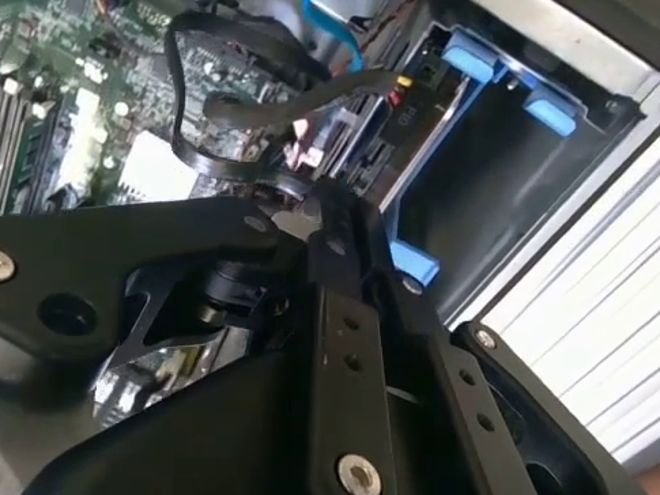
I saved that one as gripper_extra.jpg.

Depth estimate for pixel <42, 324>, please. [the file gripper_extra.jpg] 0.068 m
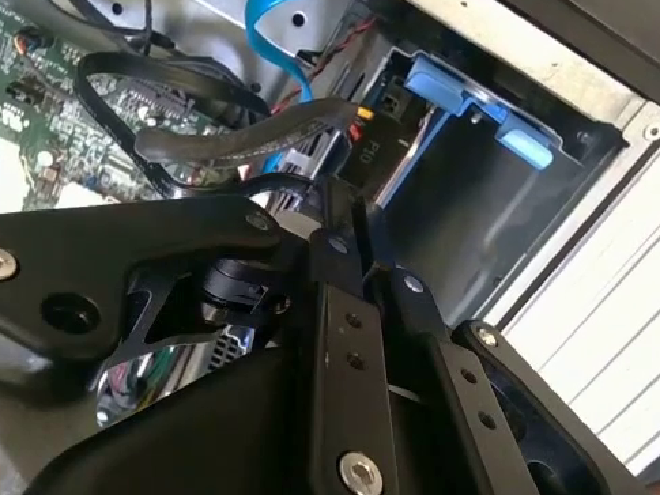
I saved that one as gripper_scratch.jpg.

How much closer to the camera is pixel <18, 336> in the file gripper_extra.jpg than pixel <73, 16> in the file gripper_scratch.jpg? 0.213 m
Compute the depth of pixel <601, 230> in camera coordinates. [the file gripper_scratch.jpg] 0.332 m
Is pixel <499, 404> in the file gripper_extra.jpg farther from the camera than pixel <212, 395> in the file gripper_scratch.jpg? yes
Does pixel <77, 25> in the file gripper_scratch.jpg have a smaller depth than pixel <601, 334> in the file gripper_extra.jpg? yes
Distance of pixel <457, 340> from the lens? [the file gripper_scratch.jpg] 0.117 m
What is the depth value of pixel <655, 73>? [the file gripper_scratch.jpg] 0.135 m
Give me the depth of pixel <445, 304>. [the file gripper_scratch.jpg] 0.203 m
